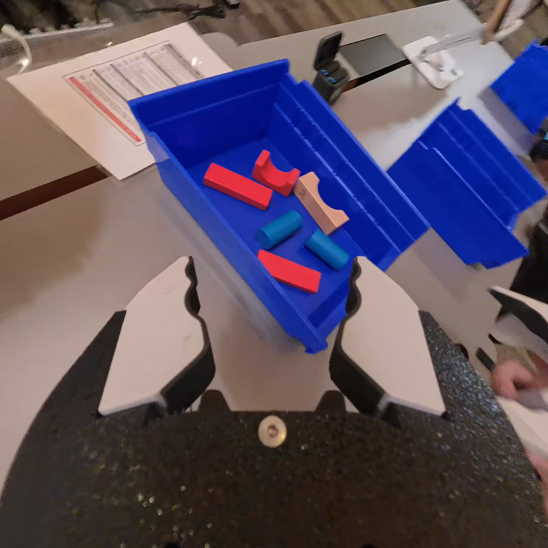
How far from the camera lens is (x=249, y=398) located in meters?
0.261

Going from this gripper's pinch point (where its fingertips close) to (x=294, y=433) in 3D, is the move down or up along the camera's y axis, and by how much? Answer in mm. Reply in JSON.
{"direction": "down", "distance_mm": 44}

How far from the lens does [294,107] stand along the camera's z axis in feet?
1.034

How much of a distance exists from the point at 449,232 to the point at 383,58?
535 millimetres

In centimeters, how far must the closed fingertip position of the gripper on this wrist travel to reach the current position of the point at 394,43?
91.3

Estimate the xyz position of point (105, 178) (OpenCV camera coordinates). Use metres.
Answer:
(-0.206, -0.116, 0.280)

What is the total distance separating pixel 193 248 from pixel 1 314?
0.184 meters

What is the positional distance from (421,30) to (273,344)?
1113 mm

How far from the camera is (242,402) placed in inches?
10.14

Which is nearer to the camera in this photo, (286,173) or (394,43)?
(286,173)

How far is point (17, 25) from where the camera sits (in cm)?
103.0

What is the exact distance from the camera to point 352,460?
45 mm

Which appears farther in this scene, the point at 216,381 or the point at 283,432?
the point at 216,381

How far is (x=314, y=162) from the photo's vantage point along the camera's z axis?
1.118 ft

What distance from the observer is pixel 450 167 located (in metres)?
0.392

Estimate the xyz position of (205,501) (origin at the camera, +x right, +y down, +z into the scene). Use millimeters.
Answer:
(-12, 40, 40)

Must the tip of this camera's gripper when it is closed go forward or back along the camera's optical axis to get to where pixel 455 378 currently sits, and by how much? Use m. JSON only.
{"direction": "back", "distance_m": 0.080}

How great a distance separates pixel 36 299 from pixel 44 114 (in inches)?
8.98

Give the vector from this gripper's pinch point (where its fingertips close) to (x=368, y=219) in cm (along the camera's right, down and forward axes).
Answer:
(13.6, -6.8, 18.8)

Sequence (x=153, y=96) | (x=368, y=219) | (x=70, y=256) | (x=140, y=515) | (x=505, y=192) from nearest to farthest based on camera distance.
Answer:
(x=140, y=515) → (x=153, y=96) → (x=70, y=256) → (x=368, y=219) → (x=505, y=192)

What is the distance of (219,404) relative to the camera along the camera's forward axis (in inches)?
2.26

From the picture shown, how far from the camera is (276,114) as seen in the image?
0.339m

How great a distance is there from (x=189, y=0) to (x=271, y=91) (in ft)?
6.306

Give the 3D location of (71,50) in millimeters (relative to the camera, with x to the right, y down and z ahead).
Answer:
(-274, -303, 311)

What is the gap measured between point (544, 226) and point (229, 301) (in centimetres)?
87.7

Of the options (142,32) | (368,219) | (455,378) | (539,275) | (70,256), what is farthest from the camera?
(539,275)

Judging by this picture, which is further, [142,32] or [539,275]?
[539,275]
